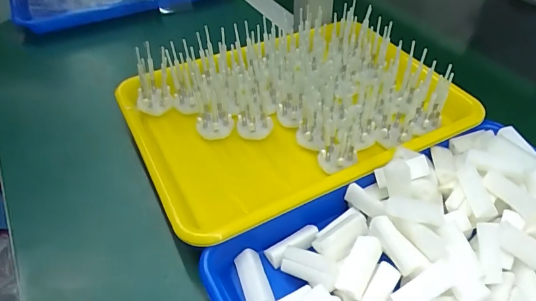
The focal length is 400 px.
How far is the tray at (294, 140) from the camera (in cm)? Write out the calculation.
Edges: (161, 205), (451, 73)
Real span ~ 33.9 cm
Span in pixels = sqrt((451 - 161)**2 + (205 - 73)**2) = 319 px
Depth = focal length * real span / span in pixels = 400 * 33.9 / 319 = 42.5 cm
